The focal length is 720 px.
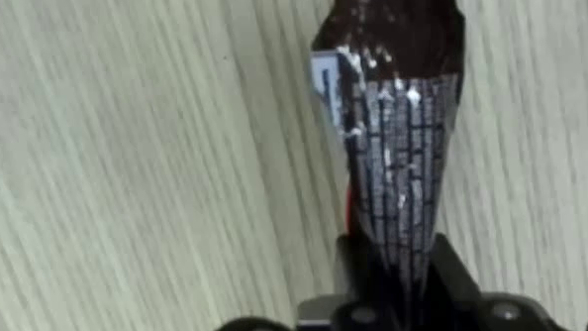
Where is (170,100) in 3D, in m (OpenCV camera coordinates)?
(-0.031, -0.016, 0.182)

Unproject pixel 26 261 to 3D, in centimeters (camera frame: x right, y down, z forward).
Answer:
(-7.2, 2.6, 19.1)

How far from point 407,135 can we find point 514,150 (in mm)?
64

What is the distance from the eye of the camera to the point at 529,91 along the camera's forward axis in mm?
191

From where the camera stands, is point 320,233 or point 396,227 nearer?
point 396,227

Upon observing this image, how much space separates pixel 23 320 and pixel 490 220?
13.3 centimetres

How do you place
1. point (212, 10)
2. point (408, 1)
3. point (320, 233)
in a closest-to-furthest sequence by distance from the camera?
point (408, 1)
point (212, 10)
point (320, 233)

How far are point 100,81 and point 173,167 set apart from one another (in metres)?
0.028

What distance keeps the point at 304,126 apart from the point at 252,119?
0.013 meters

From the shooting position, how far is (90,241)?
19.1 centimetres

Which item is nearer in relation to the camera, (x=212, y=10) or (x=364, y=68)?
(x=364, y=68)

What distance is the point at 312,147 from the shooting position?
190 millimetres

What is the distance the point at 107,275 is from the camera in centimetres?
19.5

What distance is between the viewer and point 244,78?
0.598 feet

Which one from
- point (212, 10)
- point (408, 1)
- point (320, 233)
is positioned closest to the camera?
point (408, 1)

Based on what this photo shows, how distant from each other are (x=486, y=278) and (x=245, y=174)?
7.6 cm

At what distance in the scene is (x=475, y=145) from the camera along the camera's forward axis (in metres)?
0.194

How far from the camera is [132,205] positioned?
0.189 m

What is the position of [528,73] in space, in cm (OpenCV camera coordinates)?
(6.0, -2.3, 18.9)

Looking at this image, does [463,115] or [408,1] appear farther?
[463,115]

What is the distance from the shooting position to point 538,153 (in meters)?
0.196

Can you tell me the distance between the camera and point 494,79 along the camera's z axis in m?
0.189

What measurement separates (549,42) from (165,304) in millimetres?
123
